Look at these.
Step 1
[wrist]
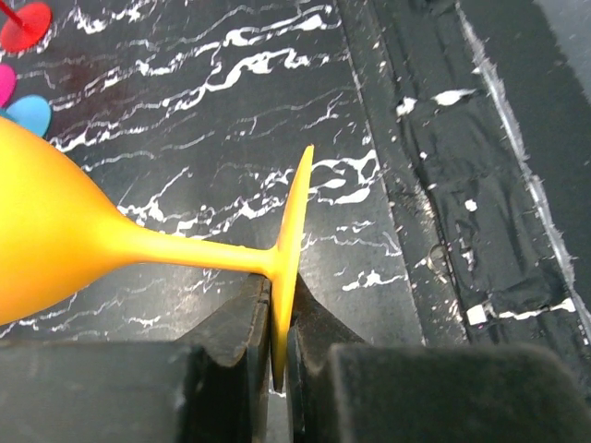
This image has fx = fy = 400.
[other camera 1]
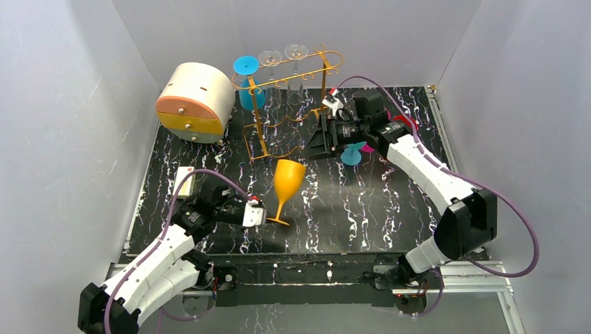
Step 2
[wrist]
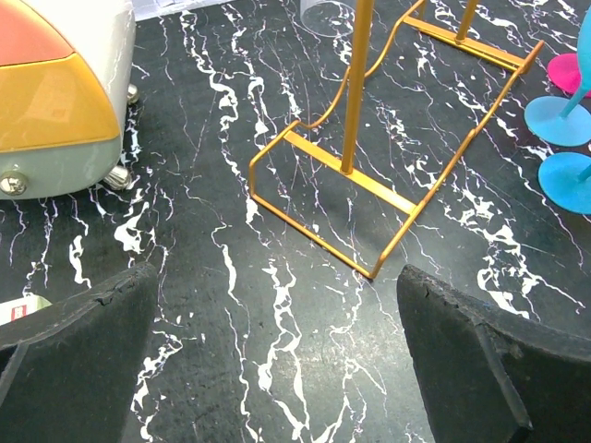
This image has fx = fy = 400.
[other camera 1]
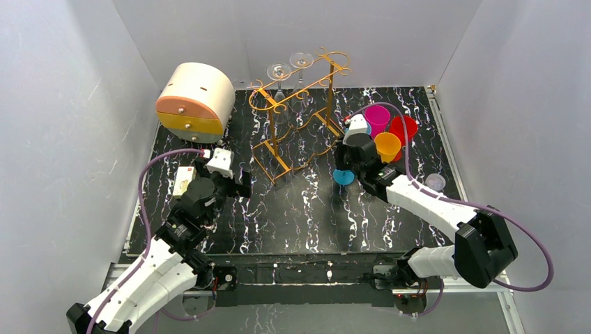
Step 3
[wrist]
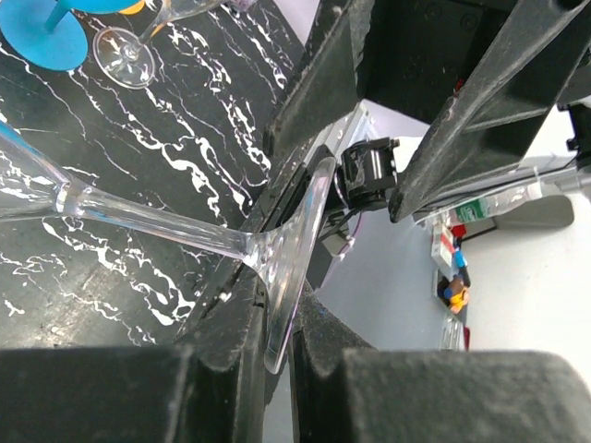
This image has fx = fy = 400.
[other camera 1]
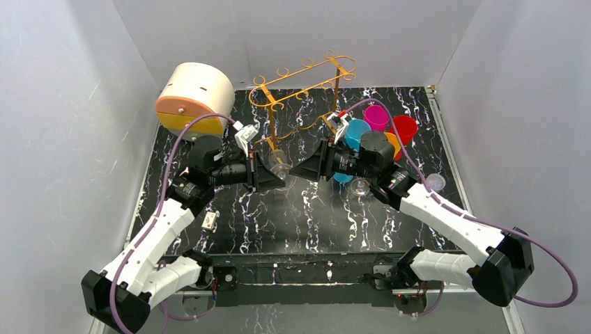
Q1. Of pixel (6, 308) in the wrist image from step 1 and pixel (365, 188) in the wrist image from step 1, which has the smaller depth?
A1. Pixel (6, 308) in the wrist image from step 1.

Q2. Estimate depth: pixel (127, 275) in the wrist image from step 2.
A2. Roughly 12.6 centimetres.

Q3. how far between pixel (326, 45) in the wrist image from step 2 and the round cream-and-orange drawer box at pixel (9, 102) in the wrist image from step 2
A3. Roughly 37.9 centimetres.

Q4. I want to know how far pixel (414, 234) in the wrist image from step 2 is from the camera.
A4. Roughly 39.1 centimetres.

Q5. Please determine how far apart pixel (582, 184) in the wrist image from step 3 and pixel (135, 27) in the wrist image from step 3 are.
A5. Roughly 79.0 centimetres.

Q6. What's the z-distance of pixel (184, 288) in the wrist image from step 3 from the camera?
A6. Roughly 41.4 centimetres.

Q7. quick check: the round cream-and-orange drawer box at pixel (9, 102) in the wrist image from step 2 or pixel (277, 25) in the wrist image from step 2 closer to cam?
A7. The round cream-and-orange drawer box at pixel (9, 102) in the wrist image from step 2.

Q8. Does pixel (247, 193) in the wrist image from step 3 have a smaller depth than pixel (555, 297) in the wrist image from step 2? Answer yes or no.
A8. No.

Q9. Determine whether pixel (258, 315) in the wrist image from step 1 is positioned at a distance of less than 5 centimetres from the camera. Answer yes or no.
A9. No.

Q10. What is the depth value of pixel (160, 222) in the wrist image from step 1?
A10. Roughly 33.5 centimetres.

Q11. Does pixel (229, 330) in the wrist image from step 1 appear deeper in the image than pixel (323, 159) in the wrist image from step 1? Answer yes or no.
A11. No.

